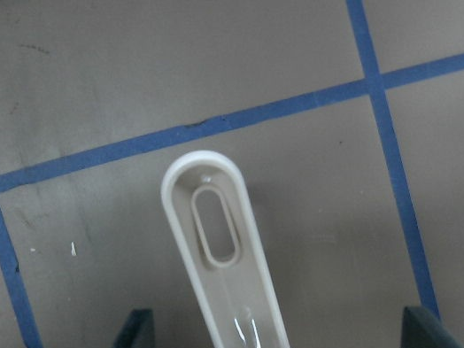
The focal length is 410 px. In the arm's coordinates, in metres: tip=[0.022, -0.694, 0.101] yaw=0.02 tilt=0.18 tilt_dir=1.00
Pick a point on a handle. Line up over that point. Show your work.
Handle: at (226, 265)
Where the gripper would land: (255, 267)
Gap right in the picture ~ -0.018 m
Gap up in the picture ~ 0.001 m
Picture right, in the arm's axes = (cos(yaw), sin(yaw)) = (cos(0.02), sin(0.02)) = (1.000, 0.020)
Picture up, in the arm's axes = (-sin(yaw), cos(yaw)) = (-0.020, 1.000)
Move = gap right * picture right + gap up * picture up = -0.018 * (1.000, 0.020) + 0.001 * (-0.020, 1.000) = (-0.018, 0.001) m
Target = tip + move = (0.022, -0.694) + (-0.018, 0.001) = (0.004, -0.693) m
Distance to move = sqrt((-0.018)**2 + 0.001**2) = 0.018 m
Already lined up (within 0.02 m)? 0.018 < 0.02, so yes
